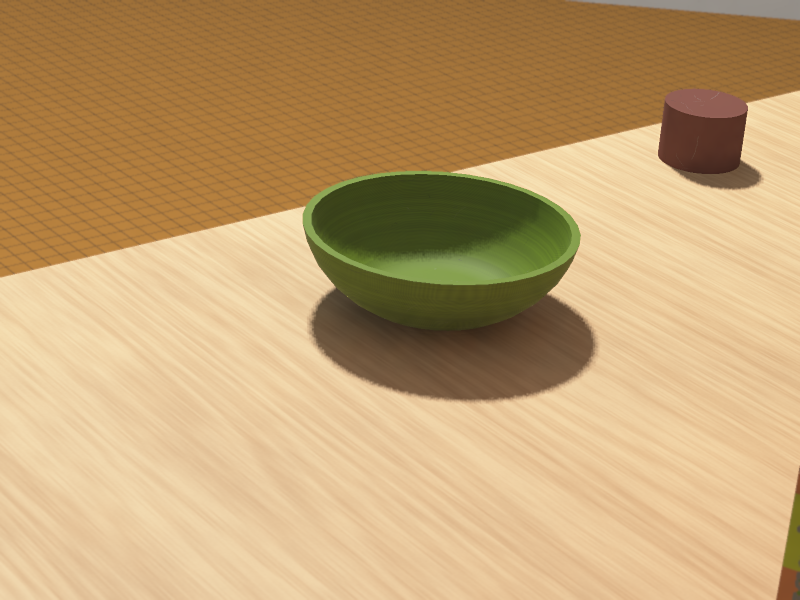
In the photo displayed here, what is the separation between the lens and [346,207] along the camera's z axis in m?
0.709

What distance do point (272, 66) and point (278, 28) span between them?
0.628ft

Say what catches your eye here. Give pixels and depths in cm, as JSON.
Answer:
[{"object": "cylinder", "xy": [702, 131], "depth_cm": 81.2}]

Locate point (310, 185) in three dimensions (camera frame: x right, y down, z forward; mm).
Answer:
(-124, -158, 2773)

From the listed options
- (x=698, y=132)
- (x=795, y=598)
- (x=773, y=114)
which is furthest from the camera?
(x=773, y=114)

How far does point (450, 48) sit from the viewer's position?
3.338 m

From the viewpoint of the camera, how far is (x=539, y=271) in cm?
65.4

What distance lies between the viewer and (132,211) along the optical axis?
2.655 metres

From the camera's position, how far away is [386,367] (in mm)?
651

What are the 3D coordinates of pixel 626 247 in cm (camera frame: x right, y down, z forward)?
(8.4, -2.0, 74.9)

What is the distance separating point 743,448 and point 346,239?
166 mm

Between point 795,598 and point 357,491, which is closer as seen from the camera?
point 795,598

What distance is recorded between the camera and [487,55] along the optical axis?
3.318 meters

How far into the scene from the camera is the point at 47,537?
0.548 meters

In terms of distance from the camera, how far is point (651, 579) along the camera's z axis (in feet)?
1.802

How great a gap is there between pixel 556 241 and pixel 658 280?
0.164ft

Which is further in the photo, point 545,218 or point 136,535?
point 545,218

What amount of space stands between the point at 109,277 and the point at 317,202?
3.03 inches
